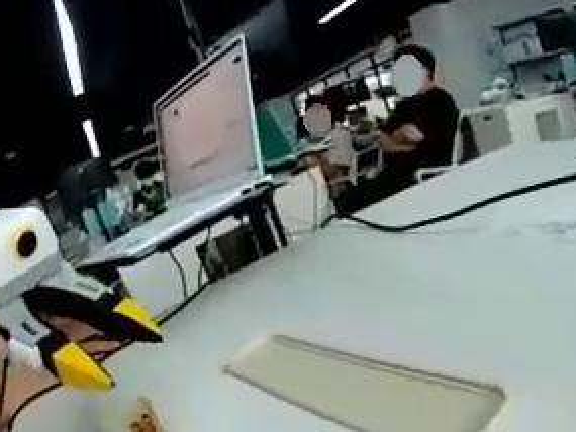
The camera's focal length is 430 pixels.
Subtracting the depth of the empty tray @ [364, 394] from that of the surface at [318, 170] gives 6.2 feet.
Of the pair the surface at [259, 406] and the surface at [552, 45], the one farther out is the surface at [552, 45].
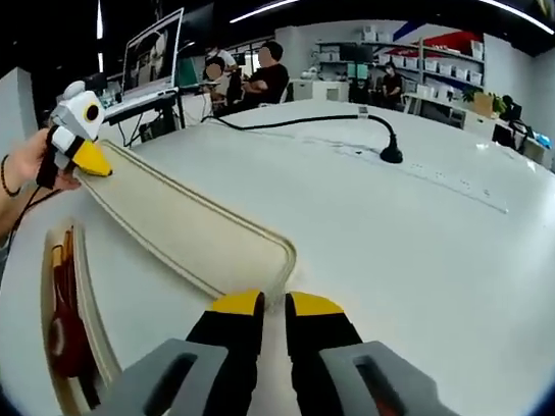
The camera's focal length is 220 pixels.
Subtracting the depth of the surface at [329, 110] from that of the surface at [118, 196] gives -1.5 feet.
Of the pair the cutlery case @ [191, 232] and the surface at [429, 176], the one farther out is the surface at [429, 176].
